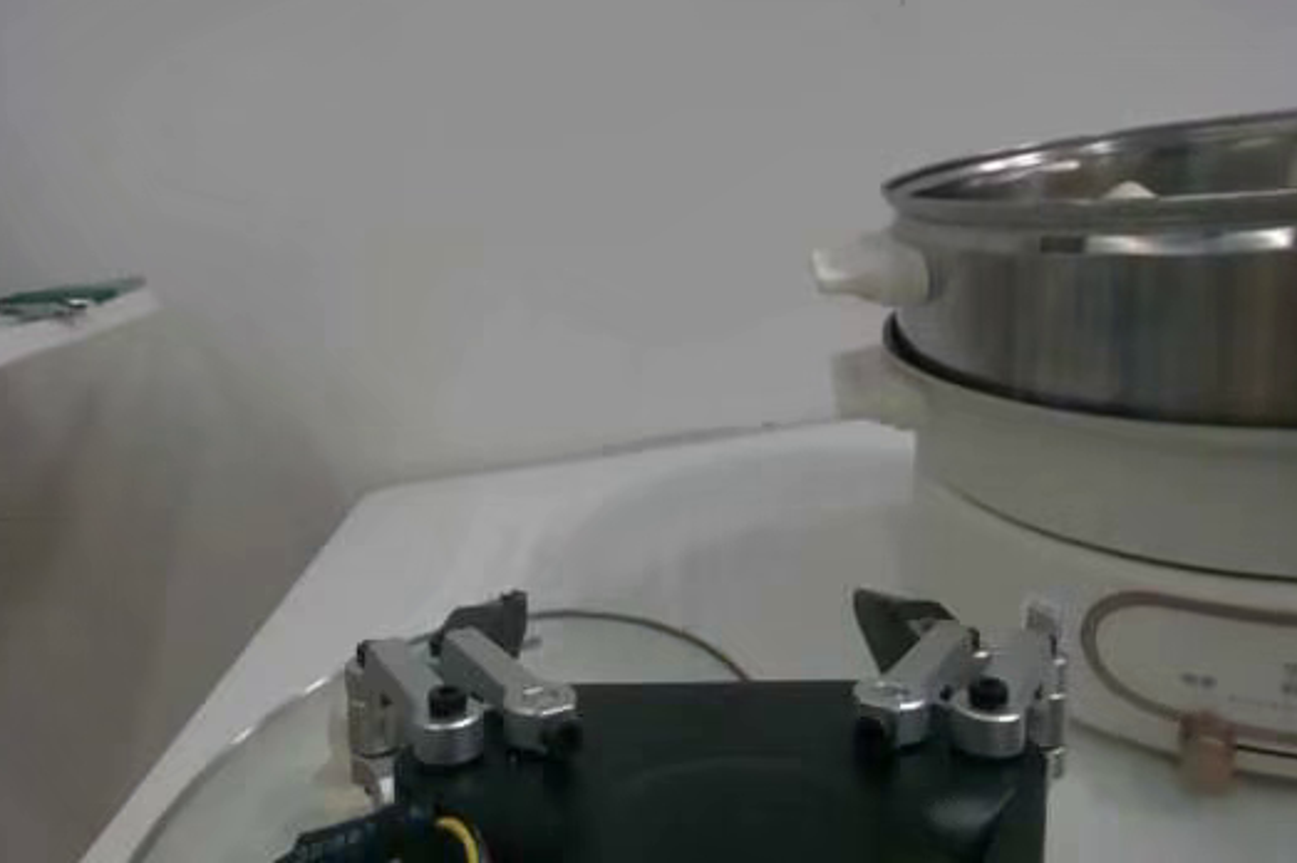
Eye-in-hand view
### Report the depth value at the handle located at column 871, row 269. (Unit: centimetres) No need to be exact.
Maybe 35 centimetres.

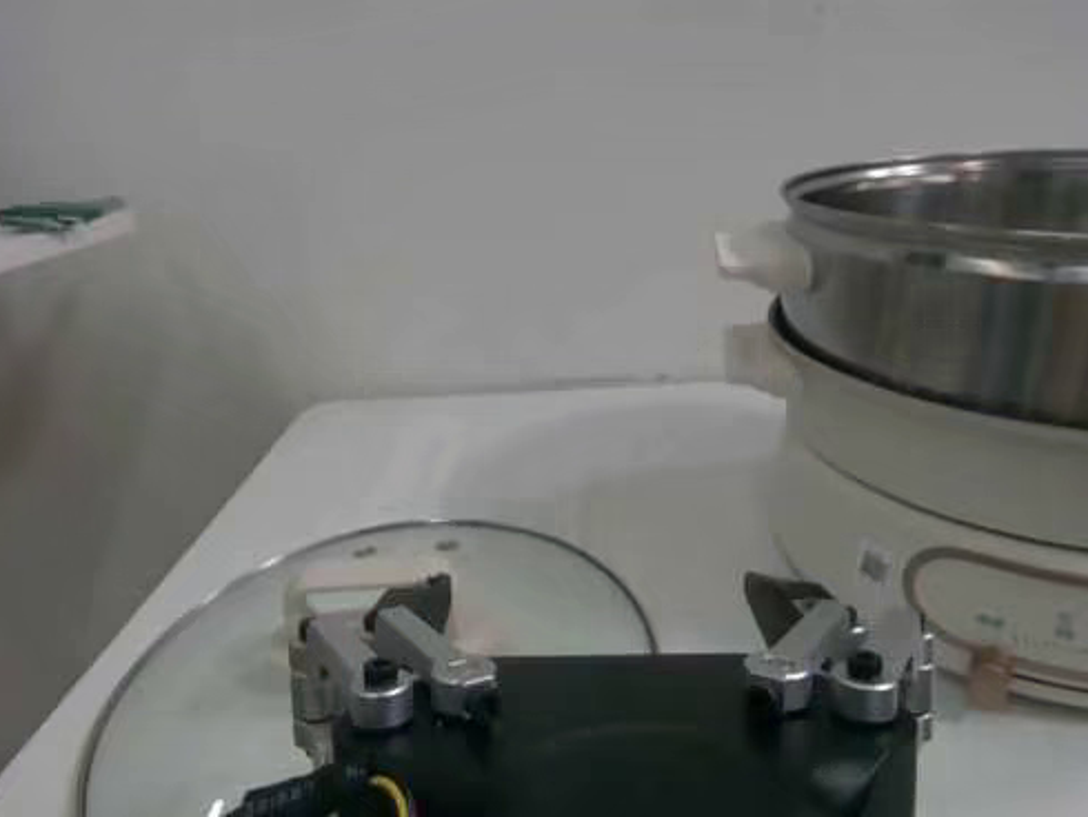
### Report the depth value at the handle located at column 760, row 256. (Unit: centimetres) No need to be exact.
Maybe 37 centimetres.

